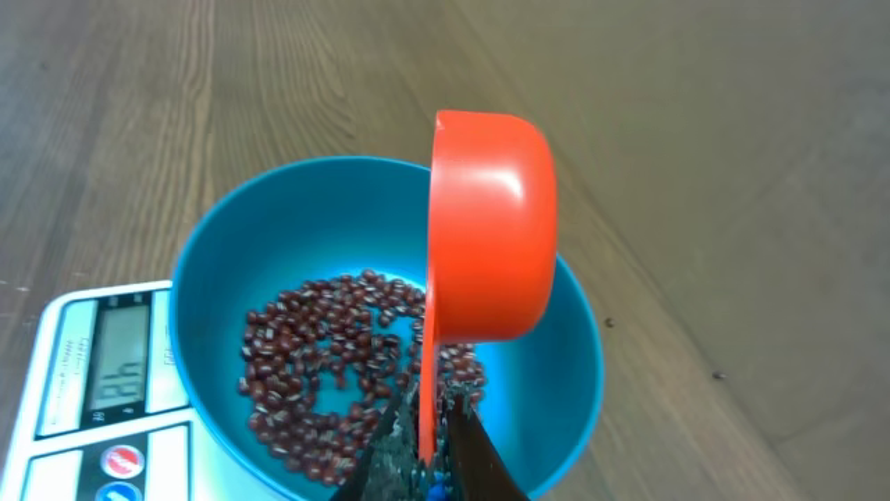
TCP approach offset of the scale seen at (x=113, y=443) - 6.0cm
fingertips to the blue bowl seen at (x=326, y=220) - 15.9cm
lateral gap from the fingertips to the scale seen at (x=113, y=443) - Left 13.4cm
the scoop seen at (x=492, y=181) fingertip range - 5.1cm
